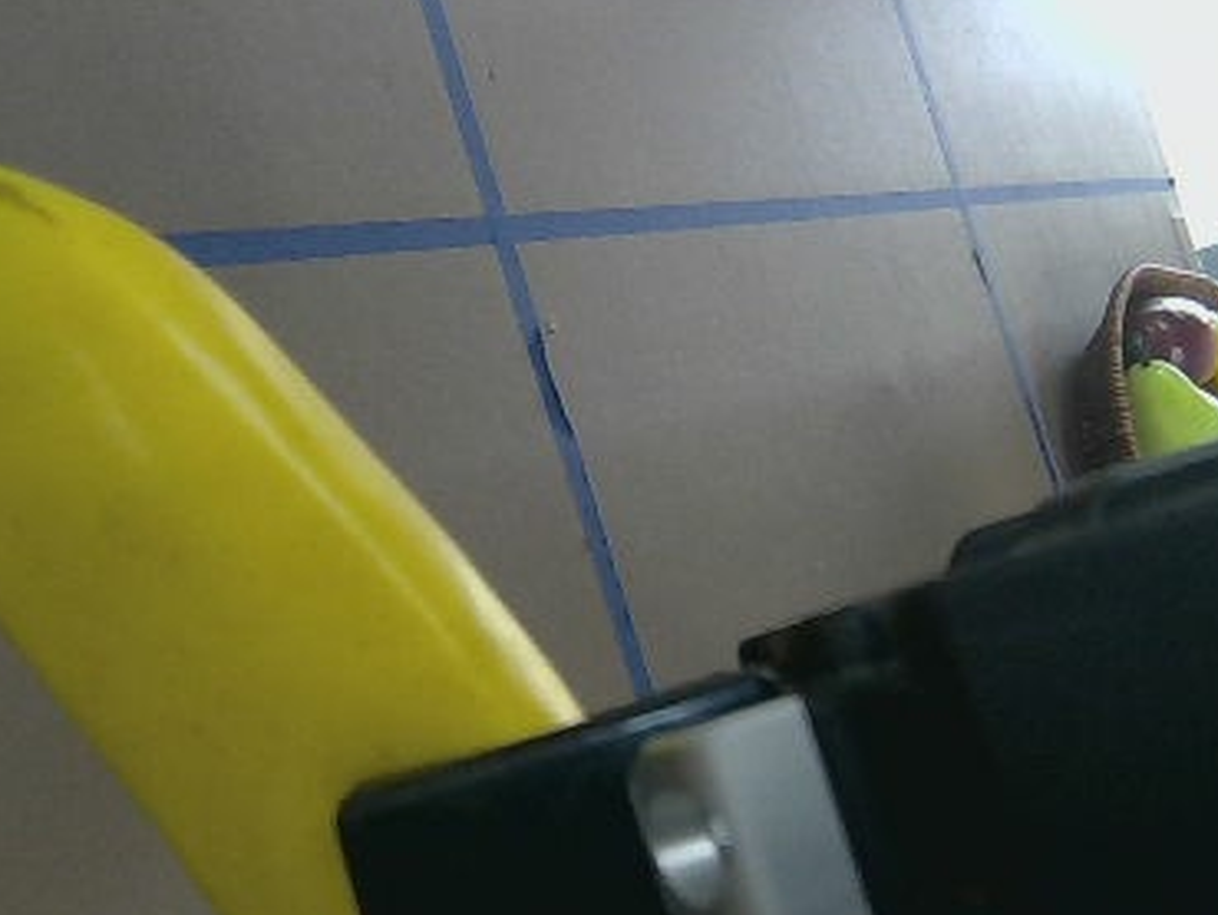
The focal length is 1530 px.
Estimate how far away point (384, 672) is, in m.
0.144
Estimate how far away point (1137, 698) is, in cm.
11.4
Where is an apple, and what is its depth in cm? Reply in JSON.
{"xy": [1170, 325], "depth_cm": 87.4}
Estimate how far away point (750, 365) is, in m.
0.631
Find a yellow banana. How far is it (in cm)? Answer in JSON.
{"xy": [222, 586], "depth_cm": 14.5}
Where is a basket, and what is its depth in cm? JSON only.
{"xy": [1104, 424], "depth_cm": 87.5}
